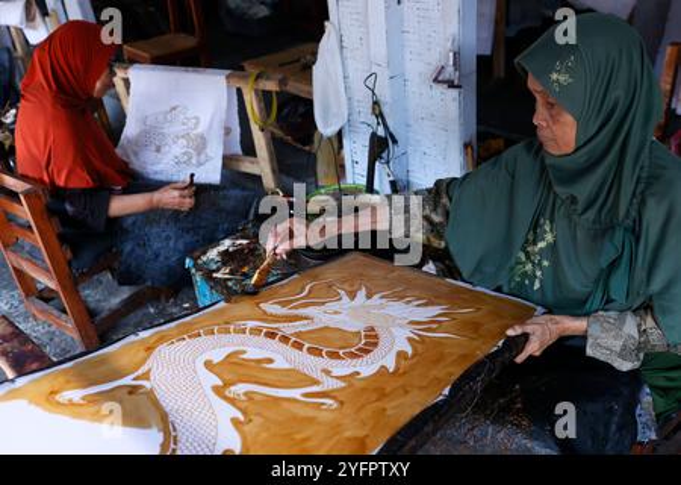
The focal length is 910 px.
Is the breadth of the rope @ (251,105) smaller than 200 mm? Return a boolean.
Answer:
true
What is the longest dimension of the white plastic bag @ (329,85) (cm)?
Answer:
Somewhere around 44 cm.
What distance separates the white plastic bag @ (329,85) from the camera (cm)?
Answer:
The depth is 349 cm.
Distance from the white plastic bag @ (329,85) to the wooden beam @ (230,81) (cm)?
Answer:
Around 38 cm, point to point.
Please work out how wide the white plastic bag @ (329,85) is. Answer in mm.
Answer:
About 122 mm across.
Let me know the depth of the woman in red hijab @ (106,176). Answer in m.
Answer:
Roughly 3.47 m.
